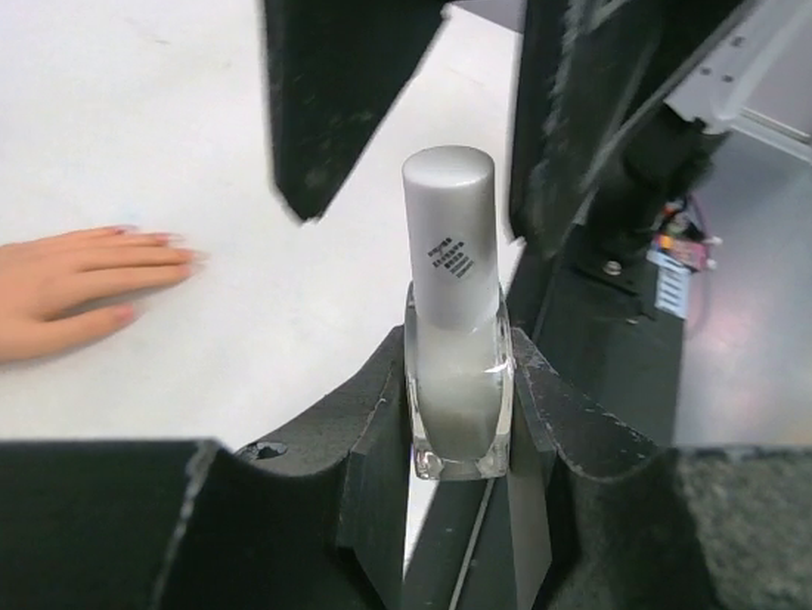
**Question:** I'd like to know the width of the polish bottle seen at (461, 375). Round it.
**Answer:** 0.02 m

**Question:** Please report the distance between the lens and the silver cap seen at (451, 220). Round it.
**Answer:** 0.10 m

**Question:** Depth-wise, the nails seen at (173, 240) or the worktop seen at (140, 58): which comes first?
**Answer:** the nails

